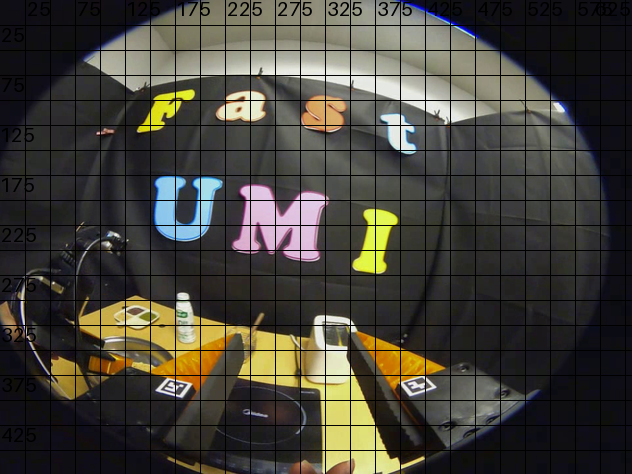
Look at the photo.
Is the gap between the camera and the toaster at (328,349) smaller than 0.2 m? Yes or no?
no
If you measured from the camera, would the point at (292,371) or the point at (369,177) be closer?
the point at (292,371)
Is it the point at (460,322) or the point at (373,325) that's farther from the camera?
the point at (373,325)
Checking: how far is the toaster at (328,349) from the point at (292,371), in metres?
0.188 m
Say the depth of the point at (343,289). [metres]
0.900 m
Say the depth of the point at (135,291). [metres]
0.722 m
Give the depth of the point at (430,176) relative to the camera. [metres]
0.933 m
